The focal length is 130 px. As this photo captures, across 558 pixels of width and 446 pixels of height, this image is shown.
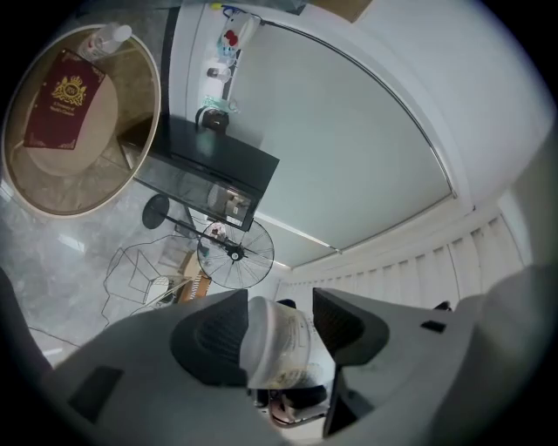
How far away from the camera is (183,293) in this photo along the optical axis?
7.493 ft

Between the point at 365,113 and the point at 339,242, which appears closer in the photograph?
the point at 365,113

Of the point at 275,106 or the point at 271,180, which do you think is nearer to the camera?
the point at 275,106

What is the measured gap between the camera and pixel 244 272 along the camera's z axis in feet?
4.52

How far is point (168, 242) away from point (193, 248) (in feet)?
1.36

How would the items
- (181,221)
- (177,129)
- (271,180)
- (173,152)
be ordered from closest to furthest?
(173,152), (177,129), (271,180), (181,221)

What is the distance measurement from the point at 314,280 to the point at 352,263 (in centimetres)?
129.9

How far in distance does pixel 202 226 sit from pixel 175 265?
811 mm

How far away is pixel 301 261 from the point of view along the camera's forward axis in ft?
9.46

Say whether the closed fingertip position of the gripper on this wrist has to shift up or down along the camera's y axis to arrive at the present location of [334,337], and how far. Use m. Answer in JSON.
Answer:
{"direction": "down", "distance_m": 0.019}

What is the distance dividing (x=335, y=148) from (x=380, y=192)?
0.62 m

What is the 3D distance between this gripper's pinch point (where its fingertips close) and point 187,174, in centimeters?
75.4

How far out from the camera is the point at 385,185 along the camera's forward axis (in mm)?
983

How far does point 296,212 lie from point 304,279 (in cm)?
229.9

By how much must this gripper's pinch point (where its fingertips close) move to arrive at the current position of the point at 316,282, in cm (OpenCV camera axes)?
(82.7, 132.9, 276.1)

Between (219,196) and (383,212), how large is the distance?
61.55 inches

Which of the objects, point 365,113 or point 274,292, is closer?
point 365,113

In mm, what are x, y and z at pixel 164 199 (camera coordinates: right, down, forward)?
(-1316, -283, 1193)

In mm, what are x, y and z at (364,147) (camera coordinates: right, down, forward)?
(628, -569, 798)

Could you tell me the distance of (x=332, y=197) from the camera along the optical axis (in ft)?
4.14

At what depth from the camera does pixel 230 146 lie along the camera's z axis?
0.72m

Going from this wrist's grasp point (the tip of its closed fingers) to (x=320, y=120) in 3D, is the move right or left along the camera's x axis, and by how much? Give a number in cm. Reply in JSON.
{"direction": "right", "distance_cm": 26.5}

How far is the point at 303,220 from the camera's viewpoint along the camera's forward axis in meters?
1.69

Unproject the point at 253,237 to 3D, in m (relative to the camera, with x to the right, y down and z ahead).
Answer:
(-0.280, 0.140, 1.333)

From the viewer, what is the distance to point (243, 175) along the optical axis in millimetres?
639

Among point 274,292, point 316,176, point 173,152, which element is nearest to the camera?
point 173,152

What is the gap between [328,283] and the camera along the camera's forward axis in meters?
2.51
